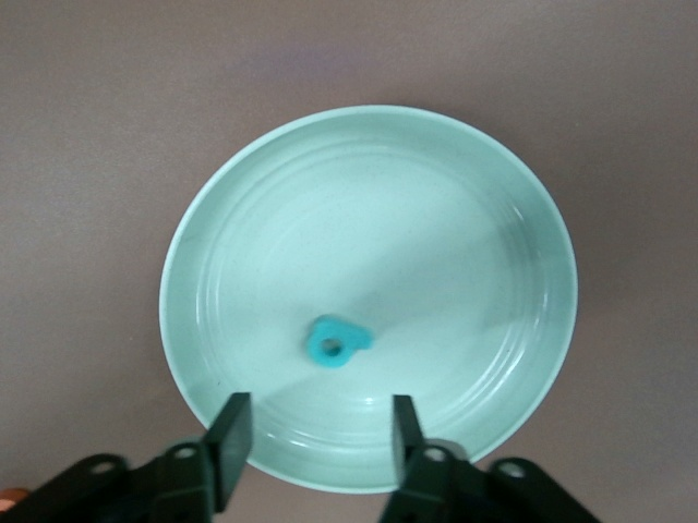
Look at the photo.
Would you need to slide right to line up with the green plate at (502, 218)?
yes
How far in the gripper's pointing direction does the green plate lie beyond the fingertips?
The green plate: 0.050 m.
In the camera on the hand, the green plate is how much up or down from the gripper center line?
You need 0.076 m up.
